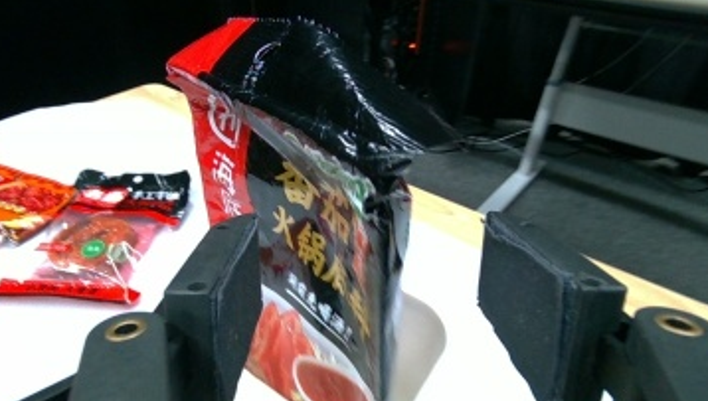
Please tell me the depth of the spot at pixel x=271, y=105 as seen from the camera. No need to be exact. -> 13 cm
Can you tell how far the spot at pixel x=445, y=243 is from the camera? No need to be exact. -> 38 cm
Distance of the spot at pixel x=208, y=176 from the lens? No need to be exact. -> 21 cm
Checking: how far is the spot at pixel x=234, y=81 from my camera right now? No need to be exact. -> 15 cm
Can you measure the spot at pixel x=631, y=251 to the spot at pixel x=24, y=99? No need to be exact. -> 182 cm
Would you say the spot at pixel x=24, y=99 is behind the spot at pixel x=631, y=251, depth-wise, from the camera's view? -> nope
